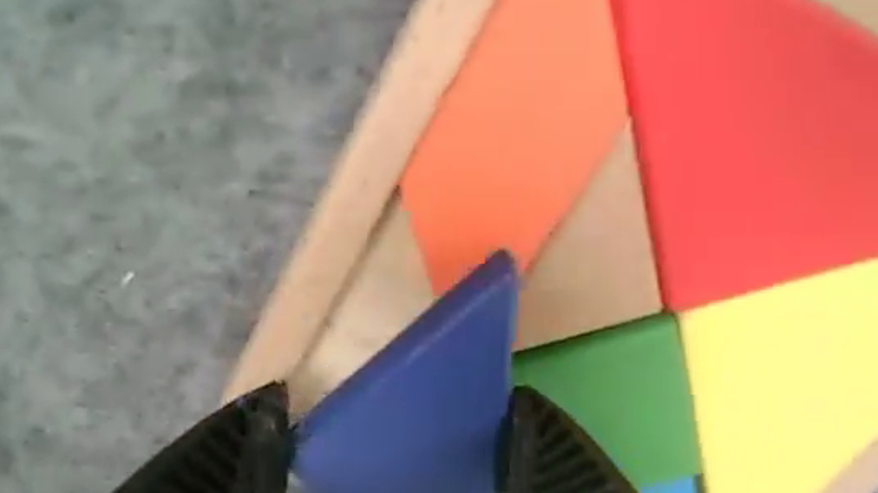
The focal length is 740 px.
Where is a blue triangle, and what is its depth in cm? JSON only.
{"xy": [395, 446], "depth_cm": 11.8}
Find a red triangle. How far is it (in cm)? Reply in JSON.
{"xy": [752, 84], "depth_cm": 11.0}
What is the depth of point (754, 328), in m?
0.130
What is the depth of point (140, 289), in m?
0.135
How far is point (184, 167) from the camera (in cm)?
12.4
